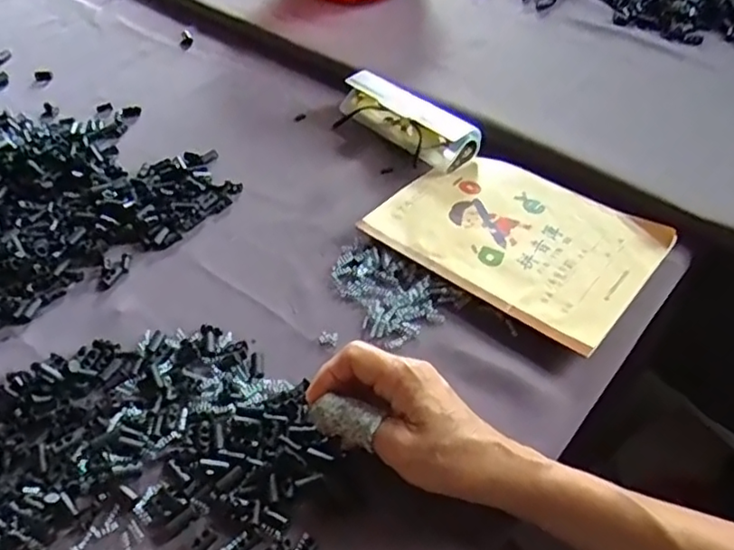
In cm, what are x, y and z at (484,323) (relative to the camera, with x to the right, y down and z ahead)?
(8.8, 3.6, 46.1)

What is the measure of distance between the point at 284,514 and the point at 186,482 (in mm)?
64

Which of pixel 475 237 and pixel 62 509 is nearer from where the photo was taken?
pixel 62 509

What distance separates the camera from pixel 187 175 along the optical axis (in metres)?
0.57

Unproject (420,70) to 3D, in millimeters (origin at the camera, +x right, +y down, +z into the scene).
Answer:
(59, -223, 675)

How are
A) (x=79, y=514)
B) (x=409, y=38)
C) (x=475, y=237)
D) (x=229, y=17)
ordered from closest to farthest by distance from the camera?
(x=79, y=514) < (x=475, y=237) < (x=409, y=38) < (x=229, y=17)

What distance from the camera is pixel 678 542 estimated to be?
0.32 m

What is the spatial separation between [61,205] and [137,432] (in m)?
0.26

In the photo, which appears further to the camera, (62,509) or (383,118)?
(383,118)

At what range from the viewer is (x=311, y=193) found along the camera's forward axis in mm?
568

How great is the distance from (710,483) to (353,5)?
69.4 centimetres

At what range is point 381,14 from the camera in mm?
721

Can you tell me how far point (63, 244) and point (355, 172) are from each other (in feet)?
0.85

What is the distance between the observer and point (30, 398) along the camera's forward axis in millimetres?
417

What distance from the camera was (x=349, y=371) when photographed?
36.2 cm

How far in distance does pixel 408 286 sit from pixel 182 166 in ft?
0.84

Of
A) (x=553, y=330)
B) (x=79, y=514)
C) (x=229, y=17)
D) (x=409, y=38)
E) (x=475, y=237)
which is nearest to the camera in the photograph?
(x=79, y=514)

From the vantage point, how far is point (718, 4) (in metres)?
0.71

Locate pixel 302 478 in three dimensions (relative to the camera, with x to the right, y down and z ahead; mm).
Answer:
(-39, 124, 376)

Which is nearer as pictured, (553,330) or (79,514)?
(79,514)

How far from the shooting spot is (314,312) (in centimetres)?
47.1

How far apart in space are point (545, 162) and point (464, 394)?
242 millimetres

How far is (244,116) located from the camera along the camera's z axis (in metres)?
0.65
